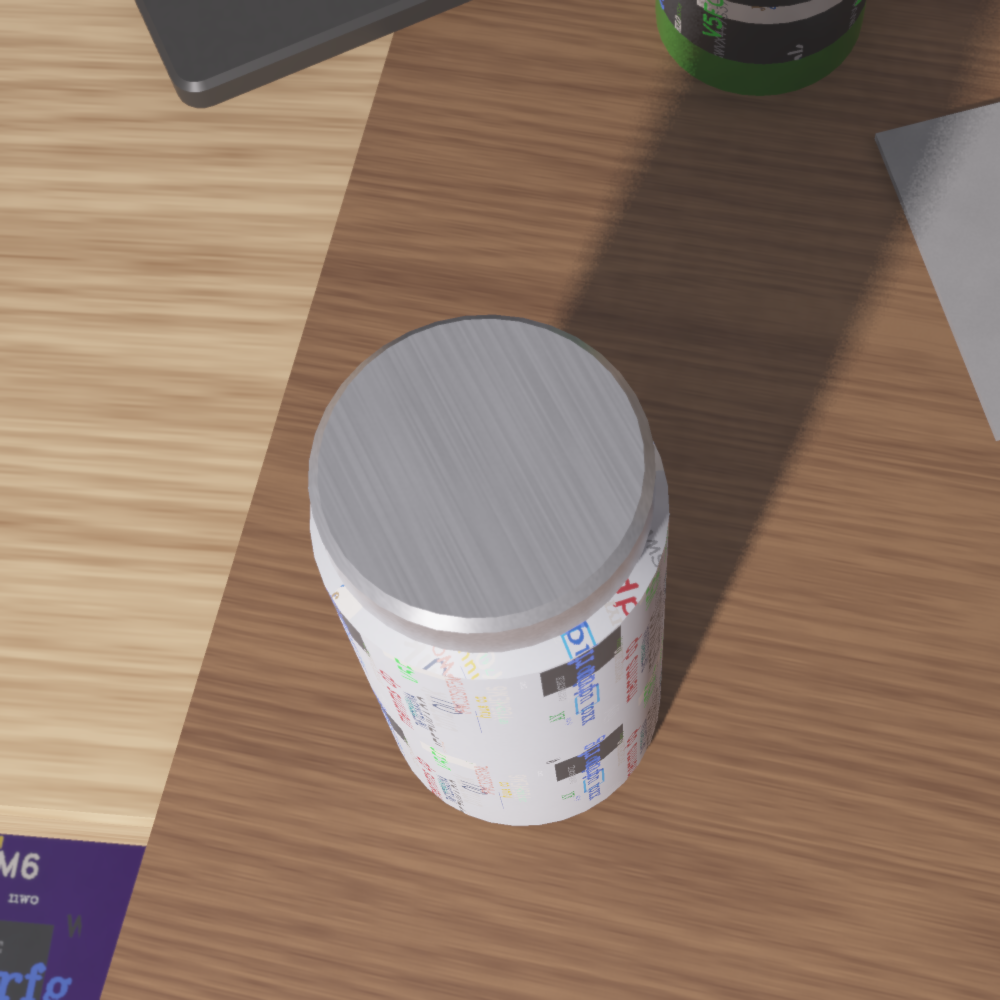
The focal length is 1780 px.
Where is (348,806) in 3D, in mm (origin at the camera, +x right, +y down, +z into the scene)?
(-37, 76, 440)

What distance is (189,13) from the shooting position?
1.727 feet

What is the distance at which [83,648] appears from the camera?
463 millimetres

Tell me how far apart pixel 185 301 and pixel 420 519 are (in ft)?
0.696

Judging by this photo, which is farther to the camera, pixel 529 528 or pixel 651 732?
pixel 651 732

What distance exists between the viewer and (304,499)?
1.554 ft

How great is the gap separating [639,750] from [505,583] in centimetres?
12.9

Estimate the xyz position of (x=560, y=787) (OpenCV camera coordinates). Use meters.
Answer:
(0.014, 0.065, 0.401)

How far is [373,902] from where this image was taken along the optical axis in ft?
1.413

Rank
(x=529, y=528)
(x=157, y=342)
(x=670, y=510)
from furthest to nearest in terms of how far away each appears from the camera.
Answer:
1. (x=157, y=342)
2. (x=670, y=510)
3. (x=529, y=528)

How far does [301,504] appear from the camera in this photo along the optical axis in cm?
47.3

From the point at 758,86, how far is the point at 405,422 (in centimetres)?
23.5

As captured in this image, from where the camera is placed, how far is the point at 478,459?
316 mm

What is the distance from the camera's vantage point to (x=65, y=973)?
1.260 m

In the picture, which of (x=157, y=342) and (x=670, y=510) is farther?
(x=157, y=342)

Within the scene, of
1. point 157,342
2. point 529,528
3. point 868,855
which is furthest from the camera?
point 157,342

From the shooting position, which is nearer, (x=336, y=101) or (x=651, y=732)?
(x=651, y=732)

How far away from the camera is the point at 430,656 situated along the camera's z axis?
0.321m

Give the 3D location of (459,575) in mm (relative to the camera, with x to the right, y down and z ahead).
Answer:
(-7, 13, 308)

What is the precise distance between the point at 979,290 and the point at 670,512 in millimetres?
105

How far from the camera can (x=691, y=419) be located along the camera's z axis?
0.475 meters

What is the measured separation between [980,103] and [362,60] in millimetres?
180

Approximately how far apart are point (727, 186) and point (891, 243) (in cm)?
4.9
